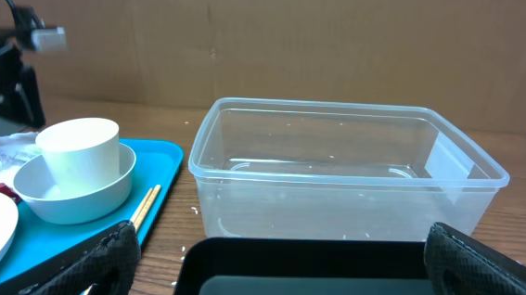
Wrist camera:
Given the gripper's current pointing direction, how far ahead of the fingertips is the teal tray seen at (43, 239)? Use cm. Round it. 16 cm or so.
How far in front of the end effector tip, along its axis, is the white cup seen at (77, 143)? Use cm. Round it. 23 cm along the approach axis.
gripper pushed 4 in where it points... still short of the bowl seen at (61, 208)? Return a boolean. true
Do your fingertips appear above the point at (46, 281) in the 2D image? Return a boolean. True.
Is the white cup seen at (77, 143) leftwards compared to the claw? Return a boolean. true
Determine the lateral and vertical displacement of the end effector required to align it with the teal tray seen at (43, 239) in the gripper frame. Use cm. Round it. It's 24 cm left and 16 cm down.
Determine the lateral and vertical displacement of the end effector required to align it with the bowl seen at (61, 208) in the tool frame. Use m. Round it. Move 0.23 m left and 0.13 m down.
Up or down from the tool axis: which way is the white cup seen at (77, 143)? It's down in the gripper's frame.
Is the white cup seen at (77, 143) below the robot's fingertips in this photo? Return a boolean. False.
